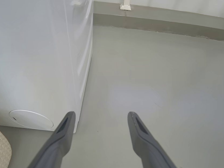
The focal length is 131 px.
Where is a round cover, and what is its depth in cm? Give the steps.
Position in the image: (31, 119)
Endpoints: (10, 117), (52, 122)
Size in pixels = sqrt((52 - 10)^2 + (122 - 117)^2) = 42 px
Actual size: about 10.3 cm
Depth = focal length * actual size / size in pixels = 131 * 10.3 / 42 = 32.1 cm
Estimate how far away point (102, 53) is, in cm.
64.1
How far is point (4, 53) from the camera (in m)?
0.171
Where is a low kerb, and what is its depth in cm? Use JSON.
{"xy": [166, 24], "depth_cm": 78.0}
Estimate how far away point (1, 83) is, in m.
0.219
